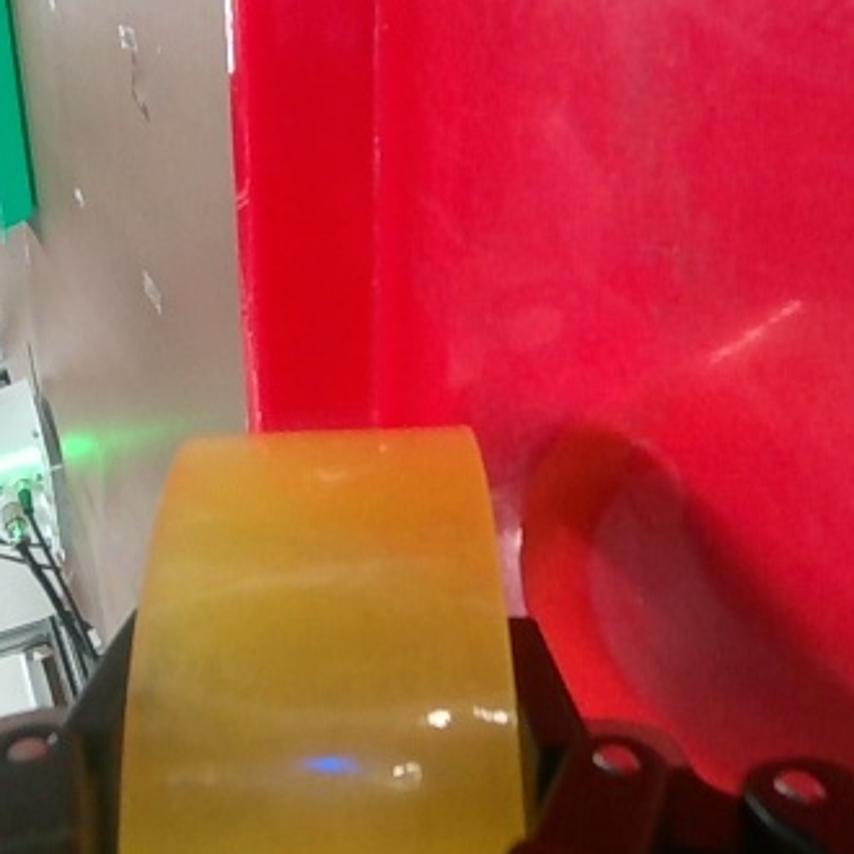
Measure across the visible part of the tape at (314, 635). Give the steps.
Real size ≈ 4.6 cm
Edge pixels: (130, 674), (511, 674)
Size in pixels = 511 - 130 = 381 px
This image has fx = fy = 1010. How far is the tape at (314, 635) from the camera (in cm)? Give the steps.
Distance from the camera = focal length * real size / size in pixels = 1010 * 4.6 / 381 = 12.2 cm
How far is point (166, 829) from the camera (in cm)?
11.5
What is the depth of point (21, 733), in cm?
12.0
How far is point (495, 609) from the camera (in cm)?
12.8
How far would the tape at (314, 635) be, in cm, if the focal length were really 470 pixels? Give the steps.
Distance from the camera = focal length * real size / size in pixels = 470 * 4.6 / 381 = 5.7 cm
